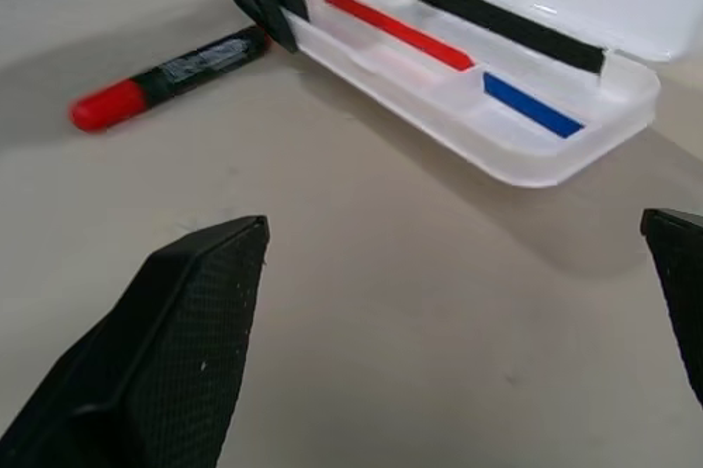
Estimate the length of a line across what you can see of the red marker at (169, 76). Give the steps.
Actual size ~ 1.9 cm
Edge pixels: (163, 63), (178, 95)
Size in the image = sqrt((178 - 163)**2 + (95 - 63)**2) = 35 px
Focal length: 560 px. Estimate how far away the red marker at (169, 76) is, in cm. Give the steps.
Depth = focal length * actual size / size in the image = 560 * 1.9 / 35 = 30.4 cm
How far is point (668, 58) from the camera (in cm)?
25.8
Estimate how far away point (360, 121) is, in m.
0.284
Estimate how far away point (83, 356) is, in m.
0.060
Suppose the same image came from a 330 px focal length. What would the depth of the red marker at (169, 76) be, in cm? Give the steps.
Depth = focal length * actual size / size in the image = 330 * 1.9 / 35 = 17.9 cm
